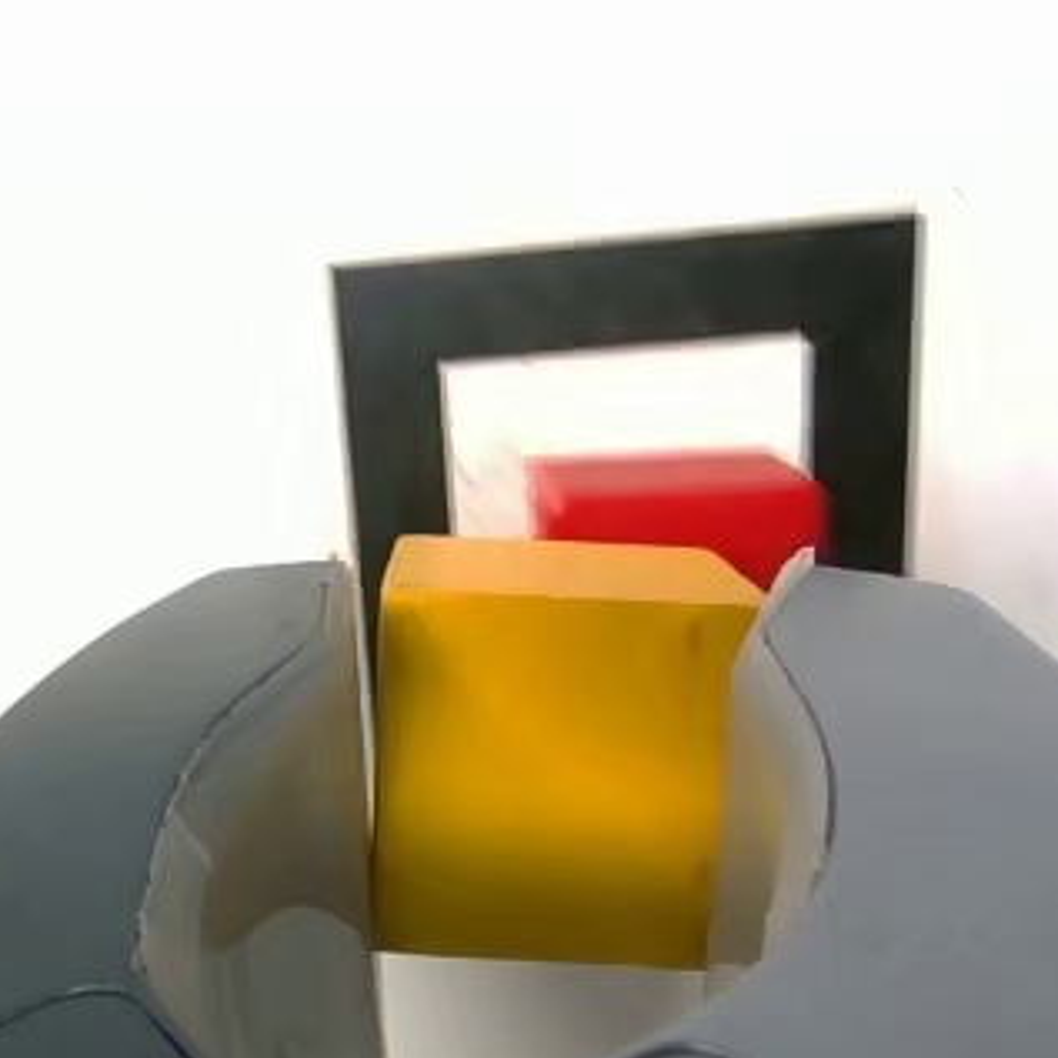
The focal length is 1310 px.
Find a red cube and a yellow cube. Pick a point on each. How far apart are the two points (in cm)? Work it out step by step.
Red cube: pixel (749, 508), depth ≈ 19.5 cm
Yellow cube: pixel (549, 675), depth ≈ 12.4 cm
Offset in the image plane ≈ 4.8 cm
Depth offset = 19.5 - 12.4 = 7.1 cm
Straight-line distance = sqrt(offset in the image plane^2 + depth offset^2) = sqrt(4.8^2 + 7.1^2) = 8.6 cm
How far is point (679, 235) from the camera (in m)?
0.215
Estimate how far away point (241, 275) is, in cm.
22.3
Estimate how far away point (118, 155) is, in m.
0.218
